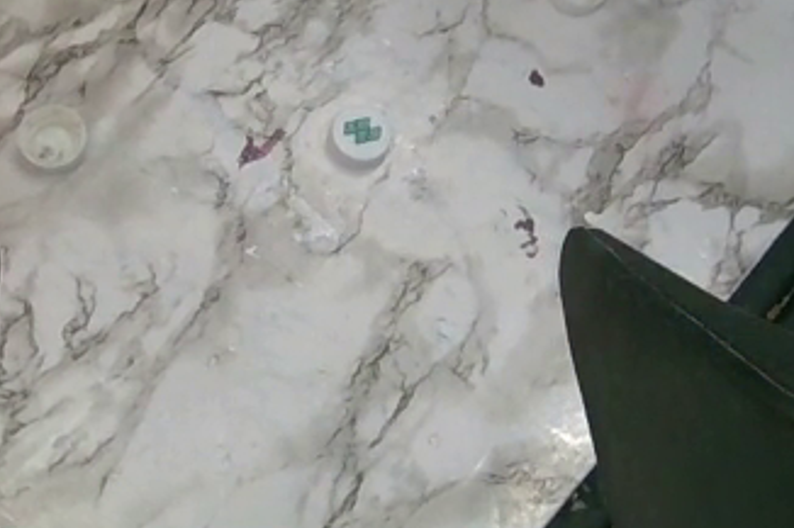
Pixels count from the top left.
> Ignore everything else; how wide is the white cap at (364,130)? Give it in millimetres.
29 millimetres, roughly.
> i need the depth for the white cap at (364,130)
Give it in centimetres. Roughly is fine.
Estimated at 46 centimetres.
